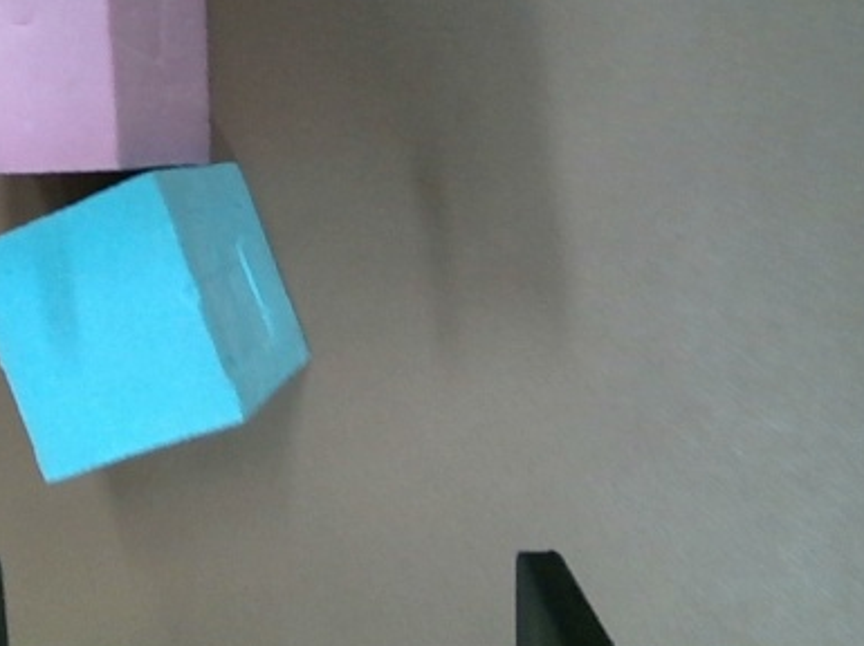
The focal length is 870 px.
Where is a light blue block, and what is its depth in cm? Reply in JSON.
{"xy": [142, 324], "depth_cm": 19.9}
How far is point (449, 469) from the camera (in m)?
0.248
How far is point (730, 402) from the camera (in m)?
0.227
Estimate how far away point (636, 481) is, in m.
0.236
